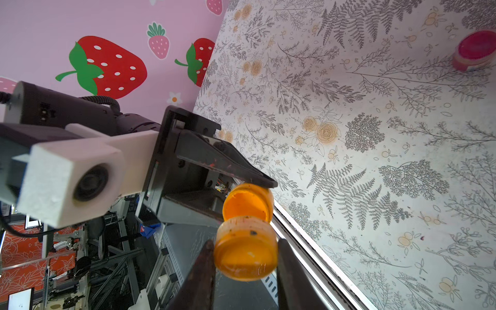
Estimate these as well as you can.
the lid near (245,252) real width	2.9 centimetres.
